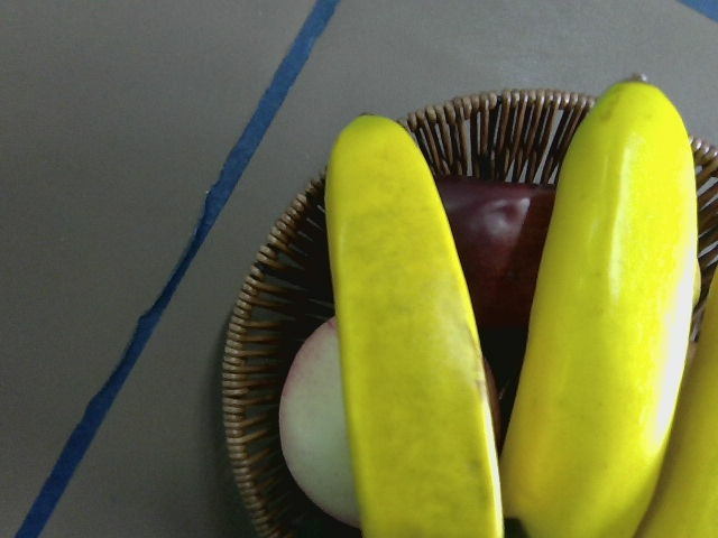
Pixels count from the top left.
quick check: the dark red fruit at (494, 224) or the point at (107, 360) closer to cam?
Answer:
The dark red fruit at (494, 224).
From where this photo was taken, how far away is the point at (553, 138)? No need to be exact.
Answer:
Around 21 cm.
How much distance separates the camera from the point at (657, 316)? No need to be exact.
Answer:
Around 14 cm.
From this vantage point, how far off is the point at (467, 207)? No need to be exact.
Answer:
Around 18 cm.
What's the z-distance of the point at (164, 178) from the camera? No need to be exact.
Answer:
Around 25 cm.
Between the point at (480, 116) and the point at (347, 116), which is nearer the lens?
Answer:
The point at (480, 116).
